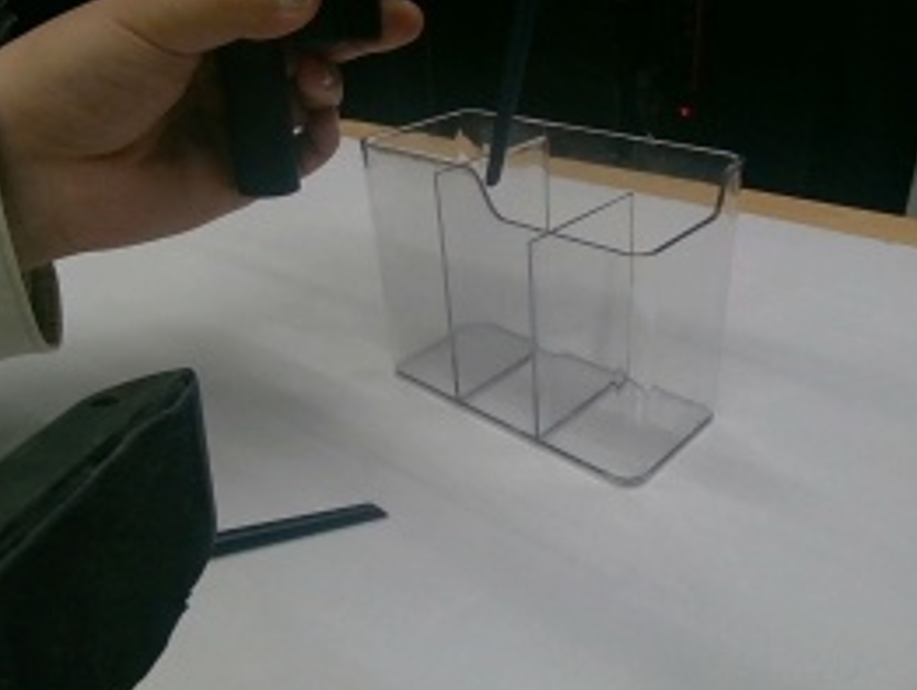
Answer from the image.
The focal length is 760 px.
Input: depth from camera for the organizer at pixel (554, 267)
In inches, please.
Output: Looks like 9.4 inches.
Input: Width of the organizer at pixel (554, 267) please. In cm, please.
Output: Approximately 13.1 centimeters.
